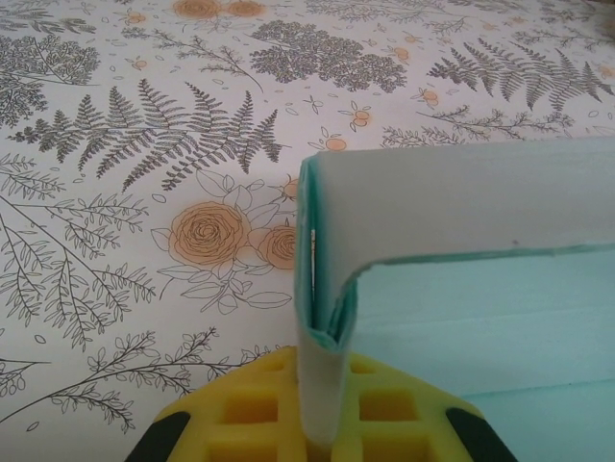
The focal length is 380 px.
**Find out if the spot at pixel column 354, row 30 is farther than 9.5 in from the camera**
yep

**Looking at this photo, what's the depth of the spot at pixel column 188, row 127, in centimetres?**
23.6 cm

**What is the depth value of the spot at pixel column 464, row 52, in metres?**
0.321 m

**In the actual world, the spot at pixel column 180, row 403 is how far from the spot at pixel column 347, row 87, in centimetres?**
25.5 cm

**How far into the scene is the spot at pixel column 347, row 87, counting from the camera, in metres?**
0.275 m

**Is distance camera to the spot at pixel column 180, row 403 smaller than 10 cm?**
yep

